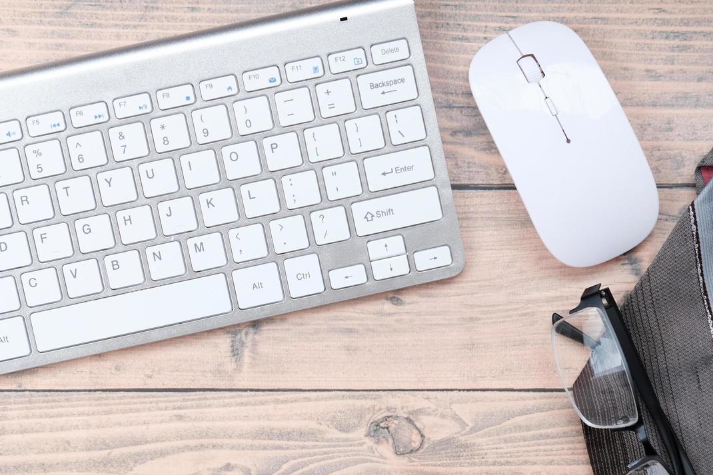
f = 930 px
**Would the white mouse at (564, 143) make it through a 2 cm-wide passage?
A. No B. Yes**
A

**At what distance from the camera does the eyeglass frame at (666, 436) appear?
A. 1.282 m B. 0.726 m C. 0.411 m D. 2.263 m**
C

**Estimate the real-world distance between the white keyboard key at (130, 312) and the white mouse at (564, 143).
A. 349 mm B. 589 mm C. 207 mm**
C

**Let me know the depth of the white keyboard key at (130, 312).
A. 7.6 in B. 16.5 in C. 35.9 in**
B

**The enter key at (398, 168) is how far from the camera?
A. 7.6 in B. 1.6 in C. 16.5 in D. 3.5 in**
C

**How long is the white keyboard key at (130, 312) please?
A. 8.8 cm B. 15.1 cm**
A

